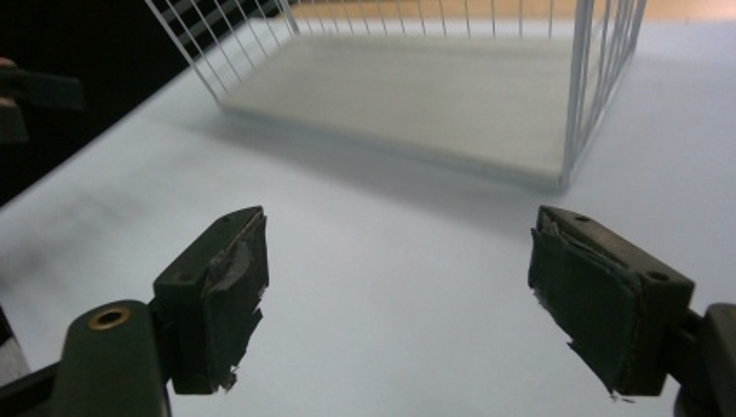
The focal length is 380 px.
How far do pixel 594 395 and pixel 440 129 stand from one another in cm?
19.6

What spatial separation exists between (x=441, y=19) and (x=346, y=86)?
131 mm

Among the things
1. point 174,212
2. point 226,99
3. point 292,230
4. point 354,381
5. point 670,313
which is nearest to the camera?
point 670,313

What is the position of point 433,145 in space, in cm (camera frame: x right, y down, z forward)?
(5.0, -4.7, 28.5)

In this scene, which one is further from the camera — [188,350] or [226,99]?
[226,99]

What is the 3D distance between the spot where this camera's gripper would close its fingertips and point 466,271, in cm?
12.8

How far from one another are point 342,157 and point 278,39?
1.022ft

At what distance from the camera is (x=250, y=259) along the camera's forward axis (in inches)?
3.38

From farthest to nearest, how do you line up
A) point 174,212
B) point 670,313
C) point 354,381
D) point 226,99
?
1. point 226,99
2. point 174,212
3. point 354,381
4. point 670,313

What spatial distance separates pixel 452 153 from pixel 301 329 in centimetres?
15.9

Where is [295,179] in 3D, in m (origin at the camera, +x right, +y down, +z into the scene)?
(-0.062, -0.025, 0.330)

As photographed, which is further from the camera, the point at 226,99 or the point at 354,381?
the point at 226,99

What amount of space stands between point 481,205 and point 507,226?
0.93 inches

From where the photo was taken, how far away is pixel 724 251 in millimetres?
190

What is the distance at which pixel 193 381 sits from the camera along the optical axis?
69mm

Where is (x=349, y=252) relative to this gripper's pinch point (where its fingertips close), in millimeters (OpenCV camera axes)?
(-21, 24, 150)

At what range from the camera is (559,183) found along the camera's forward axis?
236 mm

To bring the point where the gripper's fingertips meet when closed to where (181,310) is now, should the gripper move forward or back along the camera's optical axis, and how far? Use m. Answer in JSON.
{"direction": "back", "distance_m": 0.047}

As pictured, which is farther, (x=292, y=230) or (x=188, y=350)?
(x=292, y=230)

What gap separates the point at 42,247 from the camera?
38.7cm

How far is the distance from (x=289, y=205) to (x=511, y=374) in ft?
0.668

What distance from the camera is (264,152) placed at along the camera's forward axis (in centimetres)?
37.3

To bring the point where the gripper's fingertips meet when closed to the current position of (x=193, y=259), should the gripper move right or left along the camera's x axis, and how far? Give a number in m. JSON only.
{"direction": "left", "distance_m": 0.042}

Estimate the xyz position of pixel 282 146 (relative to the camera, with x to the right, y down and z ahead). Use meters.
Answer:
(-0.083, -0.060, 0.369)

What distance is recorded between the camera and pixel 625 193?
22.5 centimetres

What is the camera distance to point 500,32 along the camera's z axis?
354mm

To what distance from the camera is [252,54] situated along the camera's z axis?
0.539m
